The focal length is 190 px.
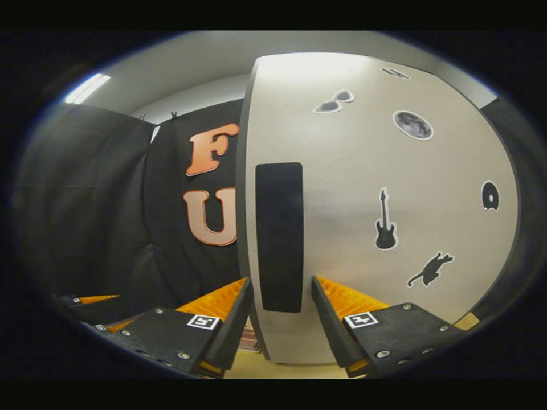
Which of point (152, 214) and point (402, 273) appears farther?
point (152, 214)

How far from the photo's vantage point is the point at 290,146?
0.174 meters

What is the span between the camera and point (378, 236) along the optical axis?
0.467 feet

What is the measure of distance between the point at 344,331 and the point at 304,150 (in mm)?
169

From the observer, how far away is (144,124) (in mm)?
870

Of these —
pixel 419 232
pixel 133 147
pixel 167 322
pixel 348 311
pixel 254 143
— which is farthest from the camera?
pixel 133 147

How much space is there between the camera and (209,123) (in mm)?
873

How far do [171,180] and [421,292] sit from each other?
1067 millimetres

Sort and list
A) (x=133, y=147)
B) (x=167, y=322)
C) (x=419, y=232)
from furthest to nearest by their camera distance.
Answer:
1. (x=133, y=147)
2. (x=419, y=232)
3. (x=167, y=322)

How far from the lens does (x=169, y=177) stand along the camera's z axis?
0.873m

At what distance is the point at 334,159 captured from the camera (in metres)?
0.158

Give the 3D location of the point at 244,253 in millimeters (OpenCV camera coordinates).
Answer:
(-29, 55, 175)

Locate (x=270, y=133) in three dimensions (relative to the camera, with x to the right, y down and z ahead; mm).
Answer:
(-3, -87, 182)

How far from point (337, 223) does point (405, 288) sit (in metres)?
0.110

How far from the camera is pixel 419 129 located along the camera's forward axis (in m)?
0.133

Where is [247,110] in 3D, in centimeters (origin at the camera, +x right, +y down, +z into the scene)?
(-3.2, -13.0, 19.1)

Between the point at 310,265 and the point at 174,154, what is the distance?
1028 mm

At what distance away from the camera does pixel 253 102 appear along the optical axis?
0.627 feet

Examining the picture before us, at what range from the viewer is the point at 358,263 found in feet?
0.477

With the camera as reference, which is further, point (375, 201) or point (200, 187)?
point (200, 187)

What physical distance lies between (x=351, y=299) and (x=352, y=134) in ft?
0.547

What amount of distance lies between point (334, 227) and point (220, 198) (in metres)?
0.688

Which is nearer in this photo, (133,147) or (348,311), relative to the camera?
(348,311)
